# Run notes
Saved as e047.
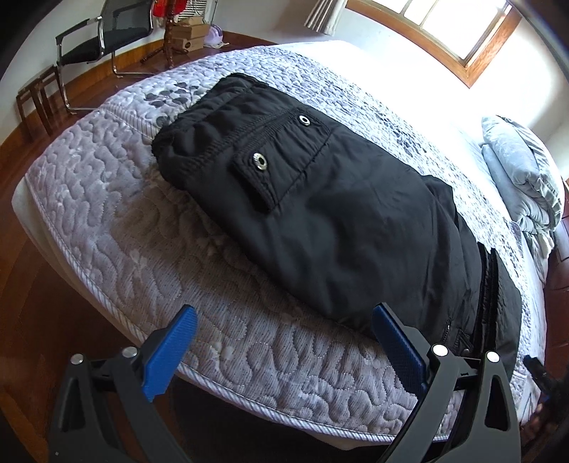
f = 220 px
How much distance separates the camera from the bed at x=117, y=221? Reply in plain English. In this image, the depth of the bed at x=117, y=221 is roughly 5.8 inches.
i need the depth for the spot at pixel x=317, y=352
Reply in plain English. The range from the camera to the spot at pixel x=317, y=352 is 6.3 inches.
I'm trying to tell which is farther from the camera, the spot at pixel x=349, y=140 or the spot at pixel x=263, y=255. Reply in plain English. For the spot at pixel x=349, y=140 versus the spot at pixel x=263, y=255, the deeper object is the spot at pixel x=349, y=140.
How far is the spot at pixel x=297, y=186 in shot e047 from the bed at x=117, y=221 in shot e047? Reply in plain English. The distance separating the spot at pixel x=297, y=186 in shot e047 and the bed at x=117, y=221 in shot e047 is roughly 6.2 inches.
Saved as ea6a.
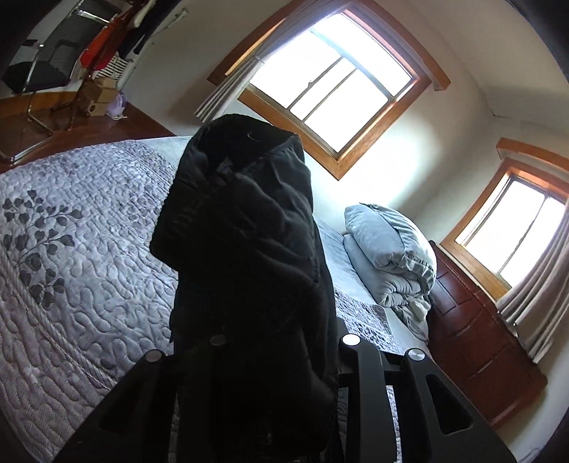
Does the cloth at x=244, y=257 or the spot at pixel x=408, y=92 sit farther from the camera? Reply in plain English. Of the cloth at x=244, y=257 and the spot at pixel x=408, y=92, the one farther from the camera is the spot at pixel x=408, y=92.
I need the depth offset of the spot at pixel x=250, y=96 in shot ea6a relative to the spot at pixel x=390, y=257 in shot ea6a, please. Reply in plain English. Subtracting the depth of the spot at pixel x=390, y=257 in shot ea6a from that of the spot at pixel x=250, y=96 in shot ea6a gives 22.9 inches.
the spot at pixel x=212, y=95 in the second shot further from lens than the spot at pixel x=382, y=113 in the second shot no
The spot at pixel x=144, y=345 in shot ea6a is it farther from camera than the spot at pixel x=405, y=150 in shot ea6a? no
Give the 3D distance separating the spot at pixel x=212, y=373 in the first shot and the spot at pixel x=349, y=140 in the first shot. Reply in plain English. The spot at pixel x=212, y=373 in the first shot and the spot at pixel x=349, y=140 in the first shot sit about 9.7 inches from each other.
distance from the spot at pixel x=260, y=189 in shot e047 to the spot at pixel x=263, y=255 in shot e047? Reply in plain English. The distance of the spot at pixel x=260, y=189 in shot e047 from the spot at pixel x=263, y=255 in shot e047 is about 1.5 inches.
